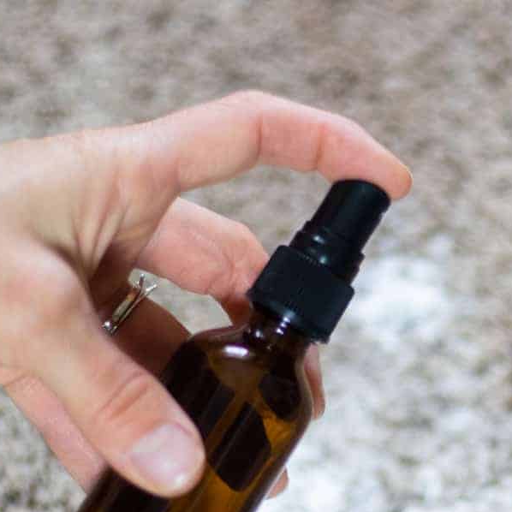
Q1. What's the camera's distance to the silver ring?
A1. 15.4 inches

Q2. Does the surface at 461,443 or the brown bottle at 229,424 sit farther from the camera?
A2. the surface at 461,443

Q3. quick q: the black spray nozzle at 321,260 under 20 inches from the cam?
A3. yes

